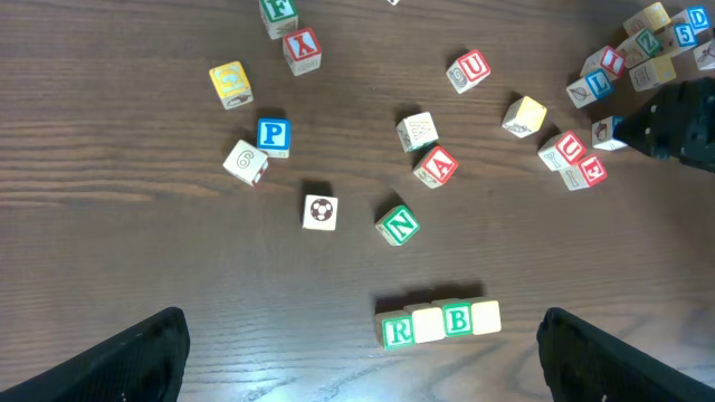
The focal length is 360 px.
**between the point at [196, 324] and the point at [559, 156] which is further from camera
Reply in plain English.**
The point at [559, 156], by depth.

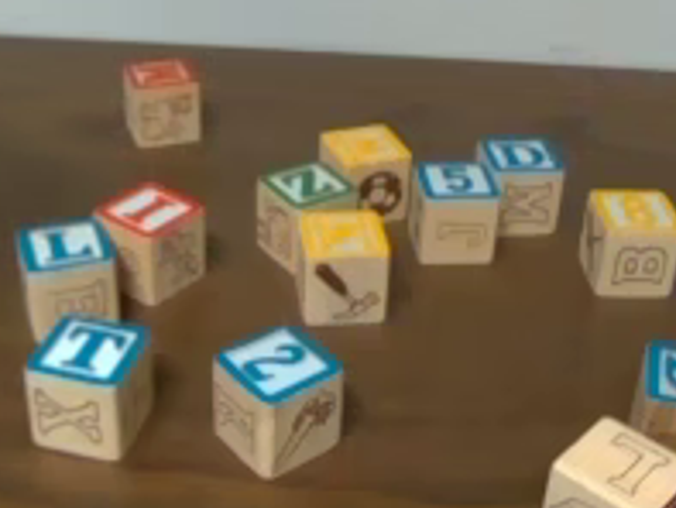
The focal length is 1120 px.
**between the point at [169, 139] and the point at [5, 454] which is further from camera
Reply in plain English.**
The point at [169, 139], by depth.

